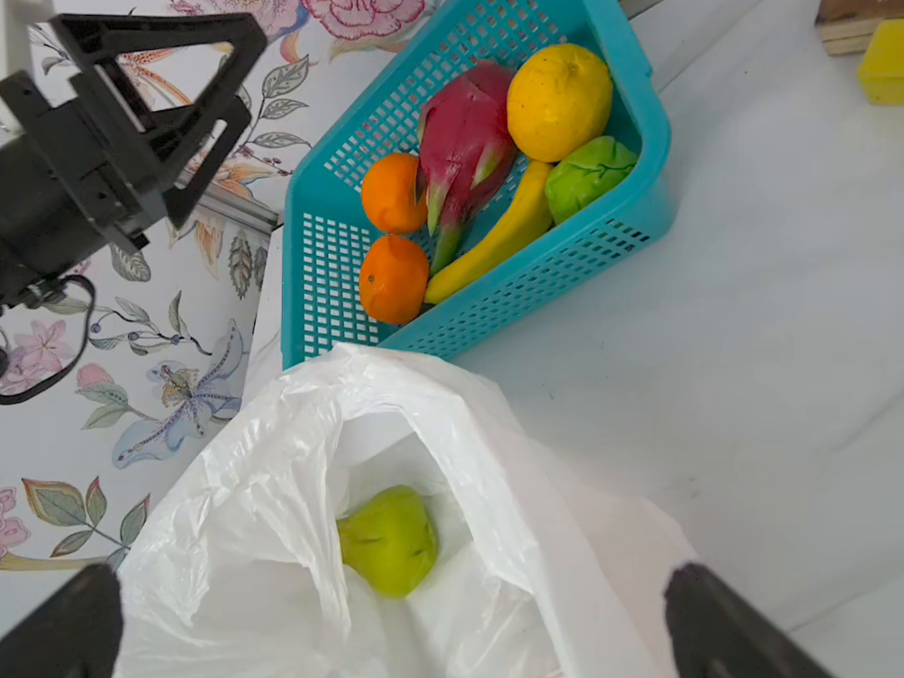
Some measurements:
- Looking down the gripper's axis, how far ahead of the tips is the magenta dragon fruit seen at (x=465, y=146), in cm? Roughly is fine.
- 39 cm.
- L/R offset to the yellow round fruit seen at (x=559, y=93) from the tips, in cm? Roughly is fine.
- Right 13 cm.
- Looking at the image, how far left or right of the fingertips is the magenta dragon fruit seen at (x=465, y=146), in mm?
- Right 70 mm.
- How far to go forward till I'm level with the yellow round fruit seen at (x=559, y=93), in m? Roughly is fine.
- 0.34 m.
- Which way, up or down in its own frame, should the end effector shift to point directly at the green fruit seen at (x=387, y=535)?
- Down.
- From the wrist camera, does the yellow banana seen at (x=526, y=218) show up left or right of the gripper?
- Right.
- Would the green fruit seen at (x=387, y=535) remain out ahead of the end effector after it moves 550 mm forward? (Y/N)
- N.
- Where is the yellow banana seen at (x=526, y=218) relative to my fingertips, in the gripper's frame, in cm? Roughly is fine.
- Right 11 cm, then down 7 cm, then forward 34 cm.
